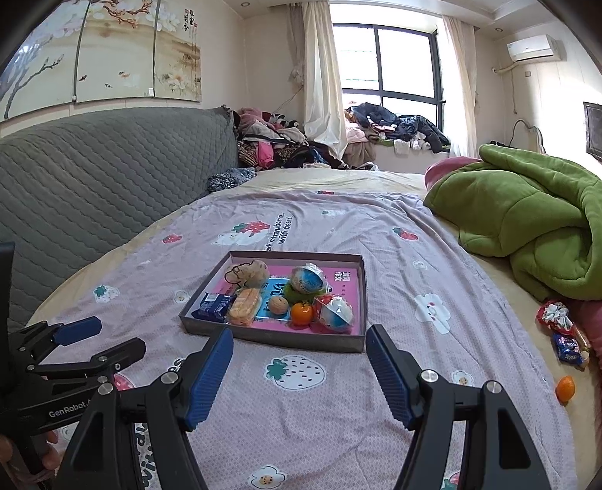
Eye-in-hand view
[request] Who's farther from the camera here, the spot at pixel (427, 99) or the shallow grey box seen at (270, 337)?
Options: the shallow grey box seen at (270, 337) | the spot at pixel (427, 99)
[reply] the spot at pixel (427, 99)
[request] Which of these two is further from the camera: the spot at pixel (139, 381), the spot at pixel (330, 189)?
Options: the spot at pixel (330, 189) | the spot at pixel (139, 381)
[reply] the spot at pixel (330, 189)
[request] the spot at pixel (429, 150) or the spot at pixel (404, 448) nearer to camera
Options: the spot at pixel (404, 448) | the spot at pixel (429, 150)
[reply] the spot at pixel (404, 448)
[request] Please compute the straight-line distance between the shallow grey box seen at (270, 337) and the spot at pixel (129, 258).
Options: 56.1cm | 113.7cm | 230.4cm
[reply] 56.1cm
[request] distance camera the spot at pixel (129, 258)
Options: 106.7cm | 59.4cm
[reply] 59.4cm
